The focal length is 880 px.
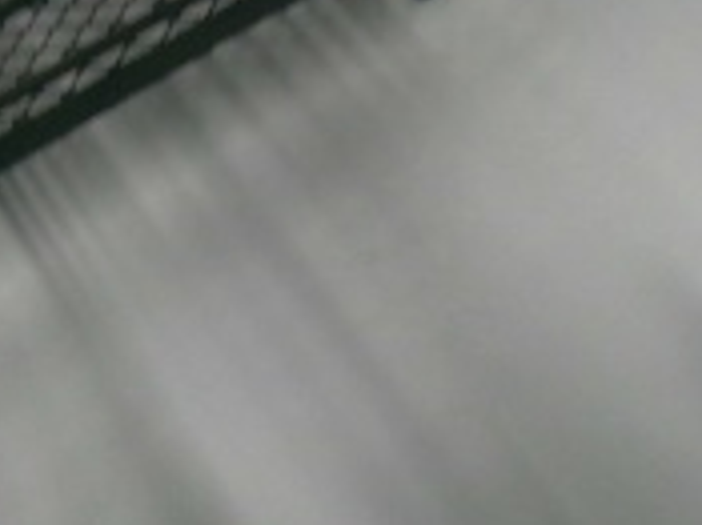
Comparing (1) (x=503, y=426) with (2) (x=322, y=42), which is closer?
(1) (x=503, y=426)

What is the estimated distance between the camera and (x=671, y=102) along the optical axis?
159mm

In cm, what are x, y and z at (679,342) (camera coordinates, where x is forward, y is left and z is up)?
(13.9, -5.2, -1.3)

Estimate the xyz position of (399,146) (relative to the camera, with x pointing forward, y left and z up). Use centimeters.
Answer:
(15.7, -0.8, 2.1)

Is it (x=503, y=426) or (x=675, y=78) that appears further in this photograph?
(x=675, y=78)

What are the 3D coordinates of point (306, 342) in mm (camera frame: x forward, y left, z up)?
(141, 7, -13)

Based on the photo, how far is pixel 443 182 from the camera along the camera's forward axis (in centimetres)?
15.3

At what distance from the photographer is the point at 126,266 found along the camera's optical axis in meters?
0.147

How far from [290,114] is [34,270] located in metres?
0.054

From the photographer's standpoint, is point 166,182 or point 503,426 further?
point 166,182

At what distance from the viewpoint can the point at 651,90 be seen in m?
0.161

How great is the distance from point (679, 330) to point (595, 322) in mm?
13

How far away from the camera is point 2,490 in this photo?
131 mm

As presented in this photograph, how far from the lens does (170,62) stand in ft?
0.434

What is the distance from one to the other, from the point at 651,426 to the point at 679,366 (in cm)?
1.1

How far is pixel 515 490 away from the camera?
130 mm

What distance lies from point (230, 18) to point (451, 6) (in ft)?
0.177

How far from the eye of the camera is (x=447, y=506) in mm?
129

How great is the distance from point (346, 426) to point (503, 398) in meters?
0.025

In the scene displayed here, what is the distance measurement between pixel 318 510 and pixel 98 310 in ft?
0.163

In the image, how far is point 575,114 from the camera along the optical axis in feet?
0.522
